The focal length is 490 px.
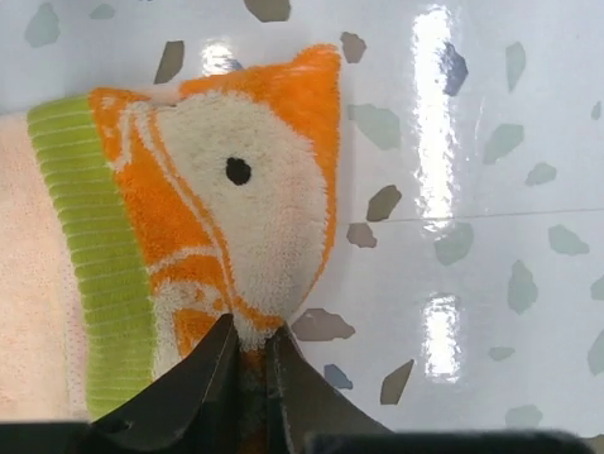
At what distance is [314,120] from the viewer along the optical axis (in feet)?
0.461

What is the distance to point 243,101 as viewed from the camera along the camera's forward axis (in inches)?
5.53

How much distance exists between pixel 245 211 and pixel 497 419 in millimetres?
111

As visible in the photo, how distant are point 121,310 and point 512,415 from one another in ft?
0.445

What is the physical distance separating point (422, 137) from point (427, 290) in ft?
0.165

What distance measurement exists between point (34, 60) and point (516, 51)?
0.158m

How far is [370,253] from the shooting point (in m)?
0.165

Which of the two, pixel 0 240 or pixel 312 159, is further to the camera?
pixel 0 240

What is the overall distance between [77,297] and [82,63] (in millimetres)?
79

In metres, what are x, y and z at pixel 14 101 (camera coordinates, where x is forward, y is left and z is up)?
(0.165, 0.098, 0.043)

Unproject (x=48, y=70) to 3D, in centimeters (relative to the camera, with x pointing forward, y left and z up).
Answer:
(16.4, 8.6, 5.3)

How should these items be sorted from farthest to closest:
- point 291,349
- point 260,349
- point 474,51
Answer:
1. point 474,51
2. point 260,349
3. point 291,349

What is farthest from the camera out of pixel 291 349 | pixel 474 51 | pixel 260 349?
pixel 474 51

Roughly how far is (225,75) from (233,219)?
4.5cm

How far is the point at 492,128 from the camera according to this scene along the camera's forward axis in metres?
0.161

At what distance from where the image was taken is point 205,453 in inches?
2.89

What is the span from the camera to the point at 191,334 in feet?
0.501

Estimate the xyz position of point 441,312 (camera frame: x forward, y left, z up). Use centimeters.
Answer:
(16.6, -4.7, -2.9)

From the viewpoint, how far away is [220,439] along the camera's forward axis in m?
0.094

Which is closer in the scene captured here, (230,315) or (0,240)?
(230,315)

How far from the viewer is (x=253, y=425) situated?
130mm

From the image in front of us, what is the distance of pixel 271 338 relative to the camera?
12.3 cm

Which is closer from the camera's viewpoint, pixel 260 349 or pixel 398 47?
pixel 260 349
